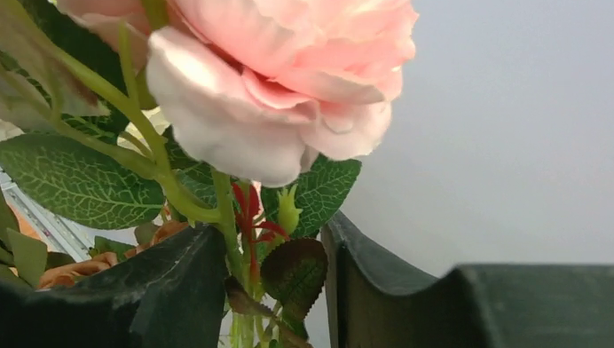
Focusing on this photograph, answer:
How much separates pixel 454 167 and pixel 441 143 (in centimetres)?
2.0

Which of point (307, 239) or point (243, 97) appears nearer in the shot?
point (243, 97)

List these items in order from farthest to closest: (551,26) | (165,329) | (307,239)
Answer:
(551,26)
(307,239)
(165,329)

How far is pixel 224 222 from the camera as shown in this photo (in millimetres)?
111

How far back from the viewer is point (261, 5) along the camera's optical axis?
70mm

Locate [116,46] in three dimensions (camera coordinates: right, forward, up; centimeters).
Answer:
(-4.3, 8.3, 2.9)

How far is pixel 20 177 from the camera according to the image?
0.098m

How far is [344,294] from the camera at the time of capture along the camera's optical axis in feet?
0.252

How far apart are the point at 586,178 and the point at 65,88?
0.300 meters

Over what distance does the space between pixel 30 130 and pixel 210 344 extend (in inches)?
3.03

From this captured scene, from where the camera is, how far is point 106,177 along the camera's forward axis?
0.104 meters

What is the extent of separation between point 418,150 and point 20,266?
25.8 centimetres

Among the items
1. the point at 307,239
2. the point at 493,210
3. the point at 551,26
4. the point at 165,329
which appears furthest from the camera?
the point at 493,210

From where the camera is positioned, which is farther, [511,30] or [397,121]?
[397,121]

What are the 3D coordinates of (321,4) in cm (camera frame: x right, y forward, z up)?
(0.3, 7.5, 3.4)

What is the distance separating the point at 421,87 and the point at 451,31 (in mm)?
42

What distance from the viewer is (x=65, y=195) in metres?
0.102

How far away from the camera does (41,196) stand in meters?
0.101

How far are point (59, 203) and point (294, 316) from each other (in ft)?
0.244

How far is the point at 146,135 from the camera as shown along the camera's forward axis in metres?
0.095

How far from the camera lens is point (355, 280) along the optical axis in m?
0.074

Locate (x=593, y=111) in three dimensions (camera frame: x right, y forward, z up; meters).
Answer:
(0.184, 0.250, 0.041)

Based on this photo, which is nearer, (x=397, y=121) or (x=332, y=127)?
(x=332, y=127)
